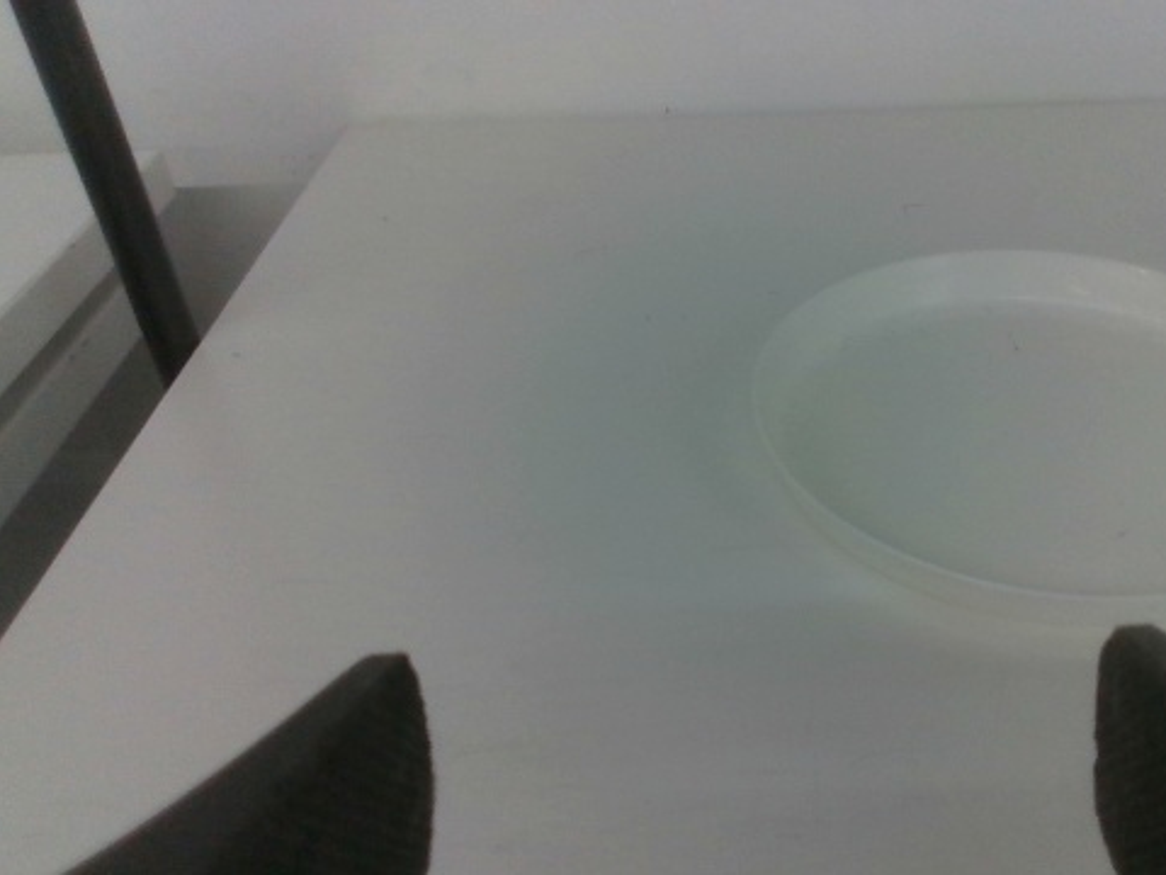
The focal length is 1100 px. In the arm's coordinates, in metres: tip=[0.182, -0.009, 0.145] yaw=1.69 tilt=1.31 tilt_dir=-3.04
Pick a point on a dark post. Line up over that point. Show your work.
Dark post: at (105, 183)
Where the gripper would land: below the image
Error right in the image ≈ -0.217 m
Error up in the image ≈ 0.287 m
Image right, in the arm's axes = (cos(yaw), sin(yaw)) = (cos(1.69), sin(1.69)) = (-0.119, 0.993)
Image up, in the arm's axes = (-sin(yaw), cos(yaw)) = (-0.993, -0.119)
Move = error right × image right + error up × image up = -0.217 × (-0.119, 0.993) + 0.287 × (-0.993, -0.119) = (-0.259, -0.250) m
New position = tip + move = (0.182, -0.009) + (-0.259, -0.250) = (-0.077, -0.259) m
Distance to move = √((-0.259)² + (-0.250)²) = 0.360 m
Lined up already (within 0.02 m)? 0.360 ≥ 0.02, so no
